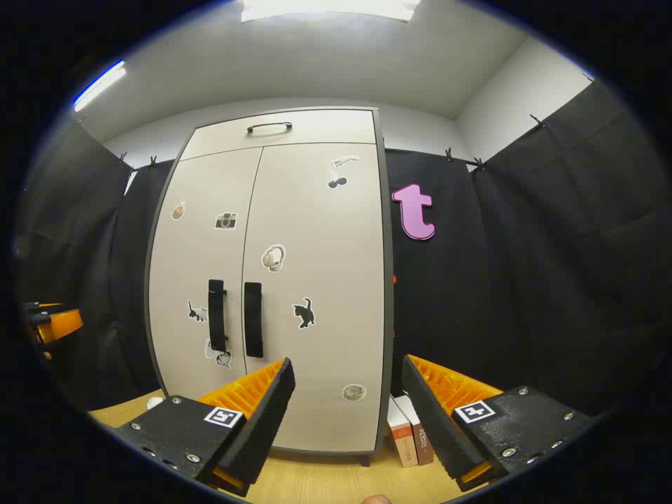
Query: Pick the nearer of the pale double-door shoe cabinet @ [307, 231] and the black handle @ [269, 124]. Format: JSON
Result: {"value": "pale double-door shoe cabinet"}
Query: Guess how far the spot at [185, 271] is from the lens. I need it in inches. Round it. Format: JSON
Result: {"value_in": 15}
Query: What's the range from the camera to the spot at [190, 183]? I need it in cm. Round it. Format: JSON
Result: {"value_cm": 44}
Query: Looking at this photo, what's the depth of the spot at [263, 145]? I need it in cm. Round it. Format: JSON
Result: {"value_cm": 47}
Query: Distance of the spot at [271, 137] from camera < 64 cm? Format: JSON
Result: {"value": true}
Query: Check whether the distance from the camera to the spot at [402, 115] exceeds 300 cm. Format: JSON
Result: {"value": false}
